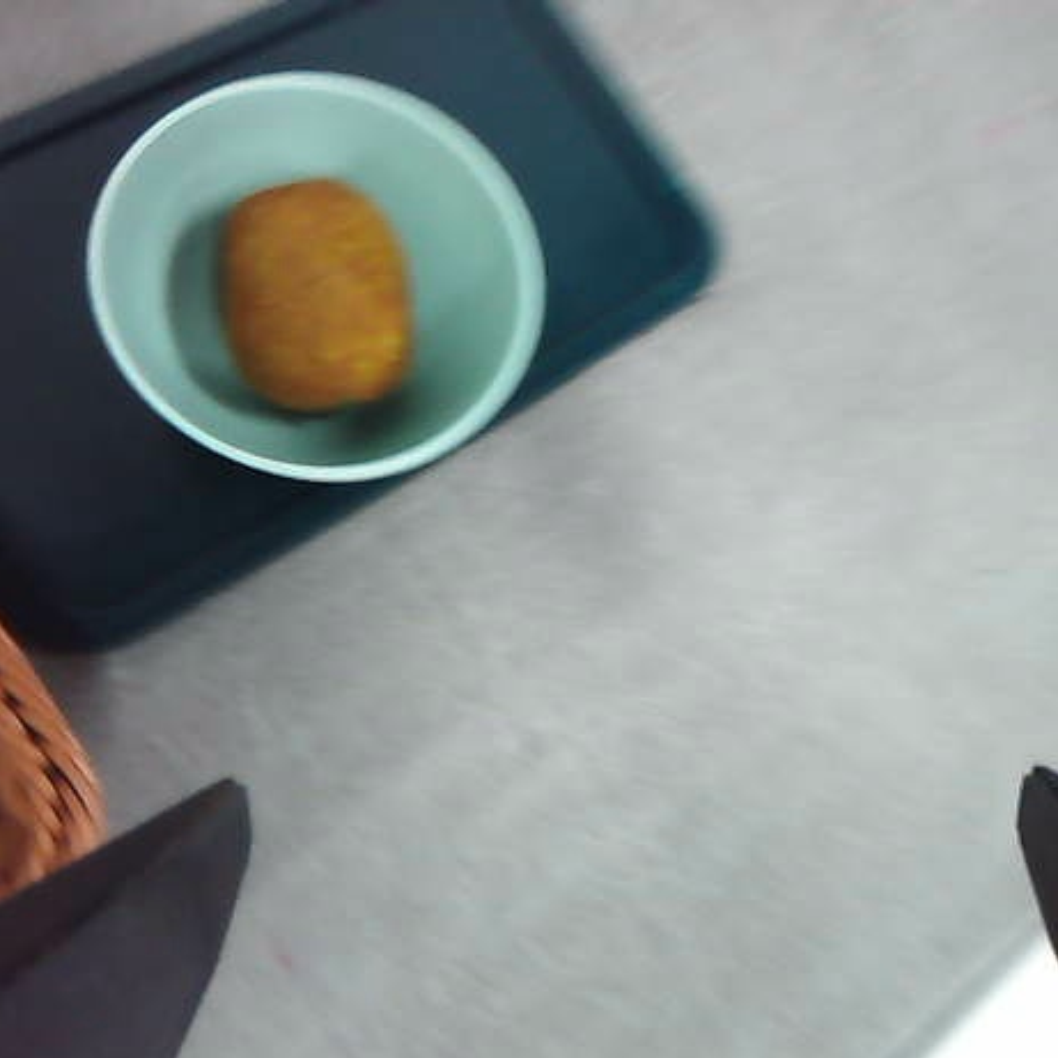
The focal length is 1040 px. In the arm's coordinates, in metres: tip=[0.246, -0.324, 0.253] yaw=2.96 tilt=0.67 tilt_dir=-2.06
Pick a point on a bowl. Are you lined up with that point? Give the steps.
Bowl: pixel (262, 131)
Spot straight below the gripper: (484, 831)
Error right in the picture ≈ -0.079 m
Error up in the picture ≈ 0.205 m
Picture right, in the arm's axes = (cos(yaw), sin(yaw)) = (cos(2.96), sin(2.96)) = (-0.984, 0.181)
Picture up, in the arm's axes = (-sin(yaw), cos(yaw)) = (-0.181, -0.984)
Move = error right × picture right + error up × picture up = -0.079 × (-0.984, 0.181) + 0.205 × (-0.181, -0.984) = (0.041, -0.216) m
Goal = tip + move = (0.246, -0.324) + (0.041, -0.216) = (0.287, -0.540) m
Length of the move = √(0.041² + (-0.216)²) = 0.220 m
Lined up (within 0.02 m)? 0.220 ≥ 0.02, so no
